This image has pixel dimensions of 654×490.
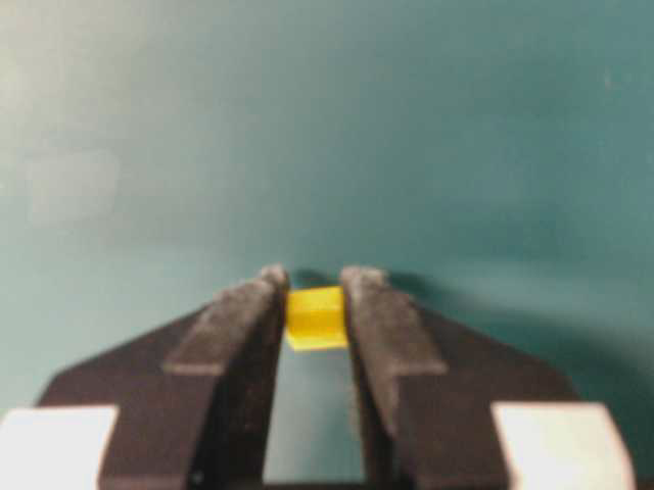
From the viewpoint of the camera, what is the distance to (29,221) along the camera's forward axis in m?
0.17

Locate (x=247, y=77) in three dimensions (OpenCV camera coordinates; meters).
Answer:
(-0.018, -0.042, 0.159)

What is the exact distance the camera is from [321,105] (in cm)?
16.0

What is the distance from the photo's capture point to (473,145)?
6.32 inches

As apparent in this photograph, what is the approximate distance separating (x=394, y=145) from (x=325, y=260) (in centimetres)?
3.4

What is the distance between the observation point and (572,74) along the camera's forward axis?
156mm

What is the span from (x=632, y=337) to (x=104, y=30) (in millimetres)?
151

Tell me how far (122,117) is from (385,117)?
6.4 cm

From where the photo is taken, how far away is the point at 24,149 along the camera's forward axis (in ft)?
0.54

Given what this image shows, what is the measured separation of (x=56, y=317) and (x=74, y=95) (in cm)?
5.8

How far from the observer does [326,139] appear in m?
0.16

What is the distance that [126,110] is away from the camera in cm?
16.2

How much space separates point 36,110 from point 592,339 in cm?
15.1

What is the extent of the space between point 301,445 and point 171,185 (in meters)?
0.08

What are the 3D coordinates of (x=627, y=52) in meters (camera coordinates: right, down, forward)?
(0.071, -0.047, 0.154)

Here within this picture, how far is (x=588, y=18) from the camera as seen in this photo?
15.3 cm

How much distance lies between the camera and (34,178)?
6.56 inches

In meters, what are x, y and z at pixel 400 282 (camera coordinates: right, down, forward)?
(0.020, 0.007, 0.169)
